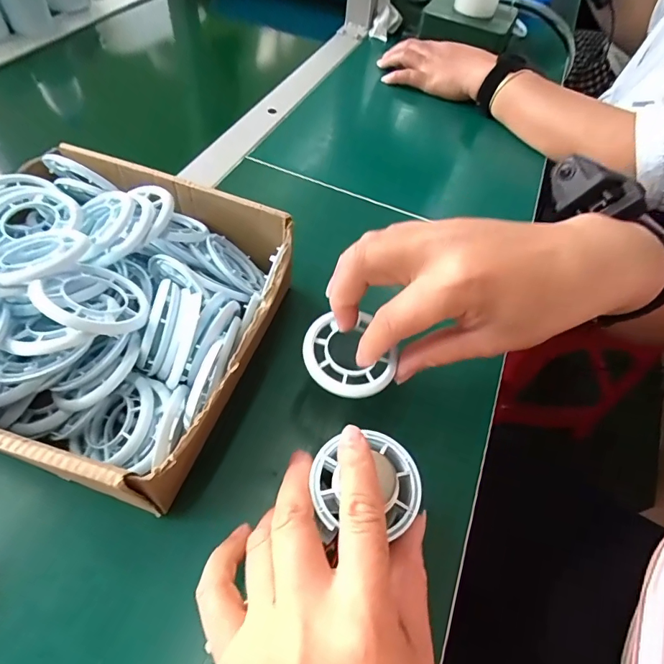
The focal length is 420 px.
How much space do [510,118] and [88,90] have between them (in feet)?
2.54

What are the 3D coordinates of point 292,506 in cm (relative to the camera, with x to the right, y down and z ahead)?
(-1.8, 7.9, 19.3)

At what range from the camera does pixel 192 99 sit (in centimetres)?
93.4

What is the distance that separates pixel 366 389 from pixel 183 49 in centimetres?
89.1

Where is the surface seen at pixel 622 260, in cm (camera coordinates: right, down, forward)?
(15.0, -3.7, 21.9)

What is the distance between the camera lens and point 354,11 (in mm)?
642

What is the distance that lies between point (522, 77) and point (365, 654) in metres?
0.57

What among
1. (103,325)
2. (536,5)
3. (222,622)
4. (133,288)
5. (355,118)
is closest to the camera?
(222,622)

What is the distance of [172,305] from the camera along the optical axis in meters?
0.25

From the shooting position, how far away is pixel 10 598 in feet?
0.72

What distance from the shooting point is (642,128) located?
42.5cm

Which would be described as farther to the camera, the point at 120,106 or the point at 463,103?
the point at 120,106

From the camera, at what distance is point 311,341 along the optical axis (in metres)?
0.26

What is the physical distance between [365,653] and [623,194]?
0.28 m

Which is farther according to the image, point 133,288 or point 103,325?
point 133,288

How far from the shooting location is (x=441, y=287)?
0.20 metres

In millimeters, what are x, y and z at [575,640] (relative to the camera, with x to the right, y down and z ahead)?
(251, 318, 437)

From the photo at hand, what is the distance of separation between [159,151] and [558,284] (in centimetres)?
99.5

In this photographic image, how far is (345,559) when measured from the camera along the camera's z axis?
170mm

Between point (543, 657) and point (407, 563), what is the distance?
373 mm

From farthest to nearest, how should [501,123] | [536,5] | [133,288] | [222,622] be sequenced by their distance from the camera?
[536,5]
[501,123]
[133,288]
[222,622]

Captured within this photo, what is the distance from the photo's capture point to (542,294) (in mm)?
207
